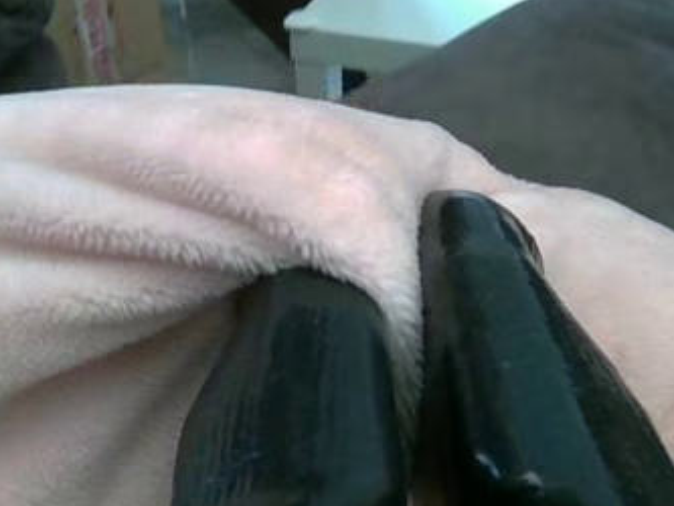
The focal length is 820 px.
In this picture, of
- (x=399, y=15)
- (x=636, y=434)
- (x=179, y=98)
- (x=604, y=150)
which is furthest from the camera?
(x=399, y=15)

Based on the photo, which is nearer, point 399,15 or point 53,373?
point 53,373

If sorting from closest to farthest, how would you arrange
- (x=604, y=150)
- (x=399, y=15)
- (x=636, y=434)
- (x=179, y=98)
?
(x=636, y=434)
(x=179, y=98)
(x=604, y=150)
(x=399, y=15)

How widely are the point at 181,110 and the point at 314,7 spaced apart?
0.994 metres

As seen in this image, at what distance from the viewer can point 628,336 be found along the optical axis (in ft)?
0.312

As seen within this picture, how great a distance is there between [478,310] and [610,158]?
41.2 cm

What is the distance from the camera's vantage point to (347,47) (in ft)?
3.274

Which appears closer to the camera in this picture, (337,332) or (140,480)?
(337,332)

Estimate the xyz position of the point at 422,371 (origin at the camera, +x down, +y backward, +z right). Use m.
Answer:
(0.010, -0.074, 0.007)

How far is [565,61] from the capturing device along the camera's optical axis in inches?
20.26

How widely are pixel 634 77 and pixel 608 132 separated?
0.065m

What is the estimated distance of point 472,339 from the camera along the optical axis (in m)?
0.067

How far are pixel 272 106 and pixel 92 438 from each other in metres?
0.041

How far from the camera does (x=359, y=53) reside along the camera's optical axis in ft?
3.269

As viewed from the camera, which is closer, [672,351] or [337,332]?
[337,332]

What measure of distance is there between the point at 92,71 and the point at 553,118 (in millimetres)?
737

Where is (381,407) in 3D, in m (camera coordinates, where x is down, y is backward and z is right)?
(0.012, -0.062, 0.003)

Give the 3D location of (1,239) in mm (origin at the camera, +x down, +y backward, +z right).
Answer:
(-1, -83, -35)

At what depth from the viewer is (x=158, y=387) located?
8.6 centimetres

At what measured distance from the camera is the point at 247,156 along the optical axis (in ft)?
0.260

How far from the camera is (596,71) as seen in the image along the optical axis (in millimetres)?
509

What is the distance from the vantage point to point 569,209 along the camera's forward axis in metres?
0.105
